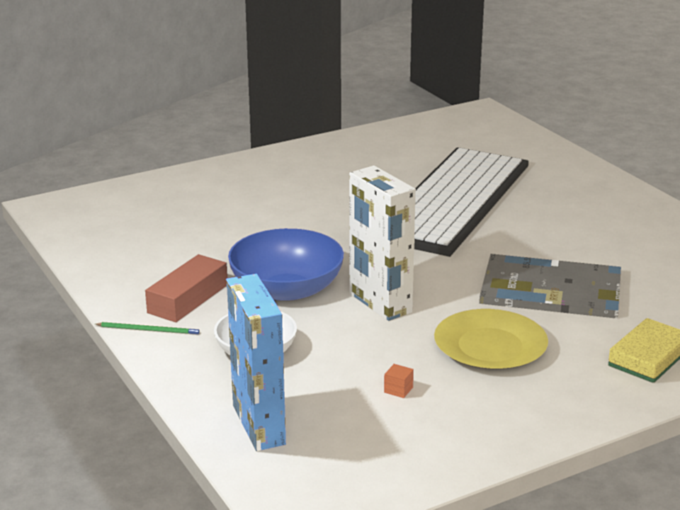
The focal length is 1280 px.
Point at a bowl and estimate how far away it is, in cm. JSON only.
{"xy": [288, 261], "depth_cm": 182.1}
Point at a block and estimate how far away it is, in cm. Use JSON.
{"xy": [398, 380], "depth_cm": 152.9}
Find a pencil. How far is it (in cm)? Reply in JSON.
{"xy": [149, 328], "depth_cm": 167.2}
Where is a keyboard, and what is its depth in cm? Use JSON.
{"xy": [460, 197], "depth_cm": 199.6}
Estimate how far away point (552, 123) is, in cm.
462.7
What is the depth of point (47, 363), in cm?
322.1
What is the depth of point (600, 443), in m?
1.46
